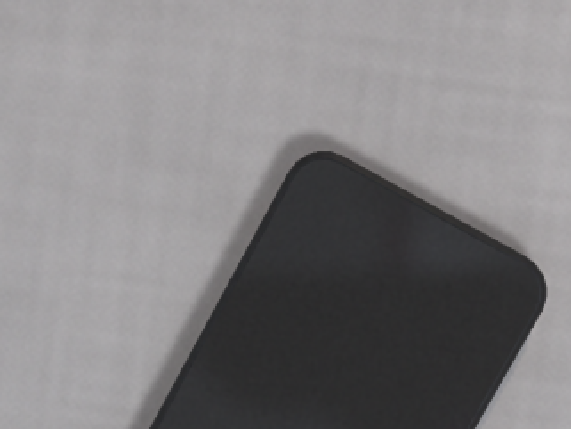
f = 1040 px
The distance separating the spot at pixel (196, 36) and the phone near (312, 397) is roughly 91 millimetres.
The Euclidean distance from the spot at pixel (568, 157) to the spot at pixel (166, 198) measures 98 millimetres.
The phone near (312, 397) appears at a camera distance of 246 millimetres.
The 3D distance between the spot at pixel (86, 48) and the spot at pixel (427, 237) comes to 95 millimetres.
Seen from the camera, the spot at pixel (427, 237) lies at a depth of 241 millimetres.
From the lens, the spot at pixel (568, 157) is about 245 millimetres away.
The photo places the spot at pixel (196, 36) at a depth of 254 millimetres.
